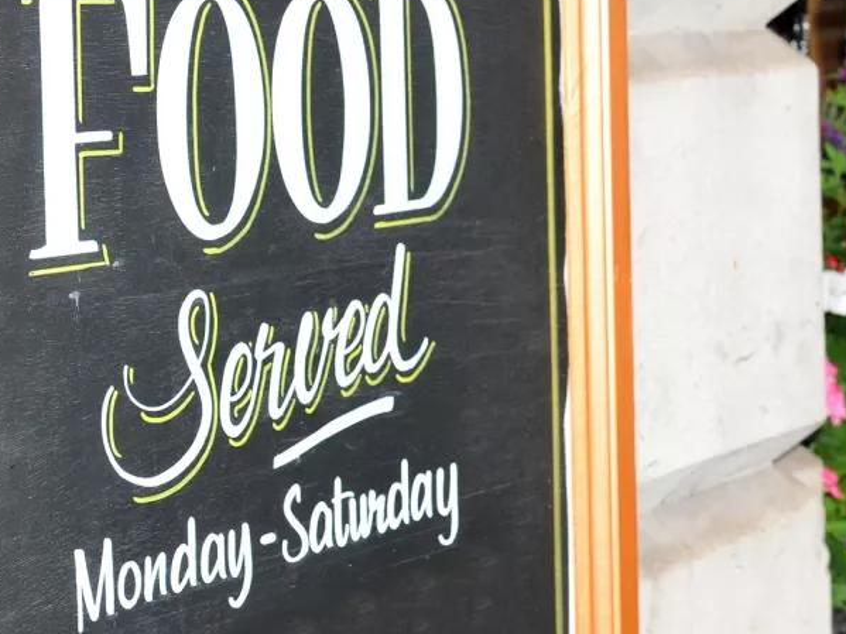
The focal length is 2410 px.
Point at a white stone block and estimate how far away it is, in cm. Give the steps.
Position in the image: (722, 257)
Opposite edges: (718, 482), (726, 36)
Apparent size = √((726 - 718)² + (482 - 36)²) = 446 px
Real size ≈ 28.9 cm
Distance from the camera = focal length × real size / apparent size = 2410 × 28.9 / 446 = 156.2 cm
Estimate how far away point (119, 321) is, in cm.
118.9
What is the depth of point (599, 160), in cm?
139.7
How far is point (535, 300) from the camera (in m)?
1.375
